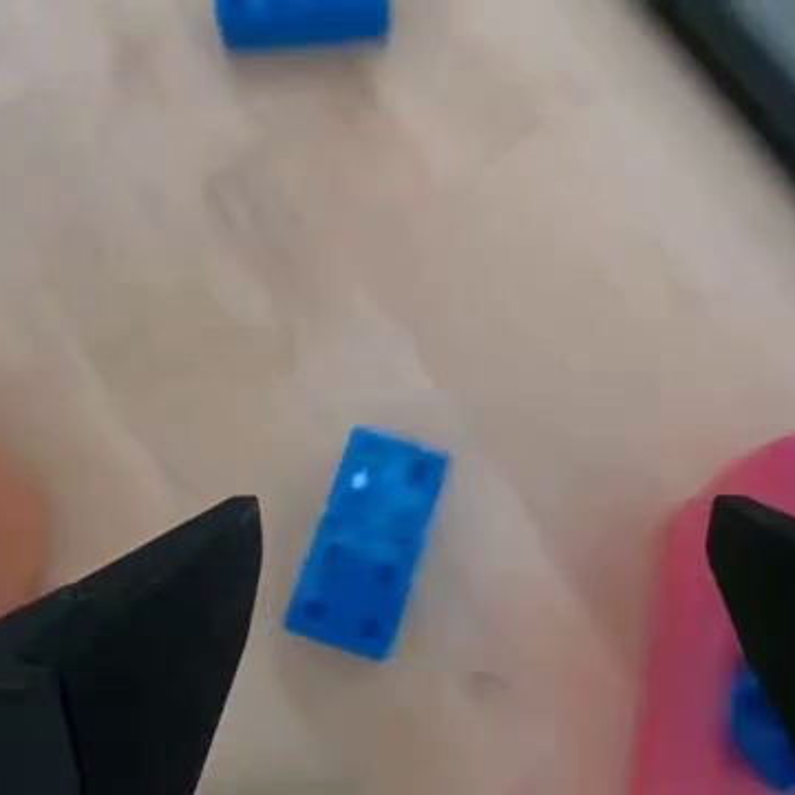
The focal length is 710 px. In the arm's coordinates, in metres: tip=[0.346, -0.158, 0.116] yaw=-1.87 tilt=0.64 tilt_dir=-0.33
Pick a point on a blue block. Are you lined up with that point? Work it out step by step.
Blue block: at (372, 533)
Where the gripper would land if lowered vertically: (439, 563)
Offset right in the image ≈ -0.020 m
Offset up in the image ≈ 0.007 m
Image right, in the arm's axes = (cos(yaw), sin(yaw)) = (cos(-1.87), sin(-1.87)) = (-0.295, -0.956)
Image up, in the arm's axes = (-sin(yaw), cos(yaw)) = (0.956, -0.295)
Move = offset right * image right + offset up * image up = -0.020 * (-0.295, -0.956) + 0.007 * (0.956, -0.295) = (0.013, 0.017) m
Goal = tip + move = (0.346, -0.158) + (0.013, 0.017) = (0.359, -0.141) m
Distance to move = sqrt(0.013^2 + 0.017^2) = 0.021 m
Lined up (within 0.02 m)? 0.021 >= 0.02, so no
